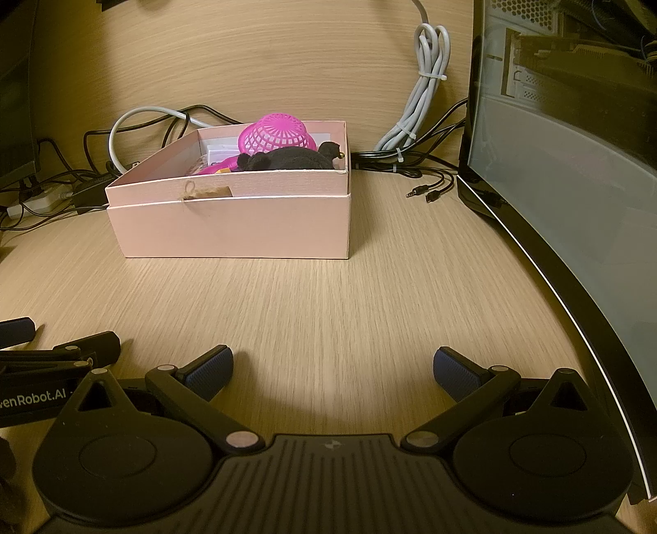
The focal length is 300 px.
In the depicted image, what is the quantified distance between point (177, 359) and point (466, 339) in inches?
6.63

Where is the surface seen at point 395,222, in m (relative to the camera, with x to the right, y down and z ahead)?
(0.057, -0.049, 0.276)

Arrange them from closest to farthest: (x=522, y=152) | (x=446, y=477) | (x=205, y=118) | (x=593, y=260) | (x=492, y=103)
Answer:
(x=446, y=477)
(x=593, y=260)
(x=522, y=152)
(x=492, y=103)
(x=205, y=118)

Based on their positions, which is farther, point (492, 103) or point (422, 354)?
point (492, 103)

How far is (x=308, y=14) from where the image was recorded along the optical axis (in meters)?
0.276

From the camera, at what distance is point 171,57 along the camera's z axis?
0.295 meters

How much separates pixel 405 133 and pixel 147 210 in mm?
300

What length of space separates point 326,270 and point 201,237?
3.91 inches

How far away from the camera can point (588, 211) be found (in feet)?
0.447

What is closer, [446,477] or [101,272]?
[446,477]

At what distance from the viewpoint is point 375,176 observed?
0.371 m

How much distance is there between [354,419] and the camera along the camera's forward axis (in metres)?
0.132

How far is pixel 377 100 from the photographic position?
349 millimetres

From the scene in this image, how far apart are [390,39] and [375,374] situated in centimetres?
37.9

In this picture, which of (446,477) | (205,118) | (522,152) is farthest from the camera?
(205,118)

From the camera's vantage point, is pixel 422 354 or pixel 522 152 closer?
pixel 422 354

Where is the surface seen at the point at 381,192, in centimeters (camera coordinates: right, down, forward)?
(5.3, -9.2, 33.0)

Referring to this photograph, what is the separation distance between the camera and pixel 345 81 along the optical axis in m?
0.334

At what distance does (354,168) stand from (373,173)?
0.027m

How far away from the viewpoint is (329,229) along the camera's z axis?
212 millimetres

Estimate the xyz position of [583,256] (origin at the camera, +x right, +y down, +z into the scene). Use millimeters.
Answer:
(153, -12, 142)

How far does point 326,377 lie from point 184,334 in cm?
9.1

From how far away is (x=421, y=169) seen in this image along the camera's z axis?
0.381 meters
